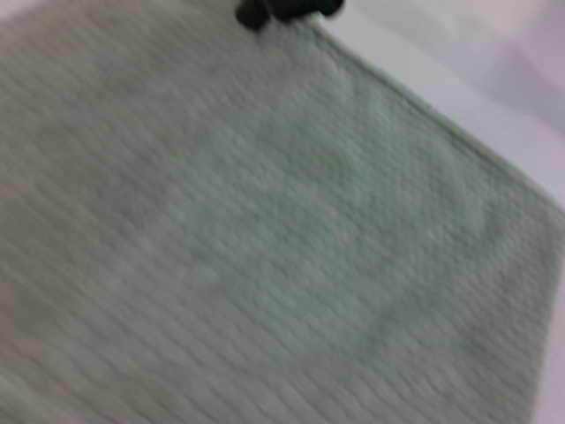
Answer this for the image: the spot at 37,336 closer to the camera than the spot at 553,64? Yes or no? Yes.
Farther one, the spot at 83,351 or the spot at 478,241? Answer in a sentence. That's the spot at 478,241.
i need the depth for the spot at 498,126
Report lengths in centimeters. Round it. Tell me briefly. 48 cm or so.
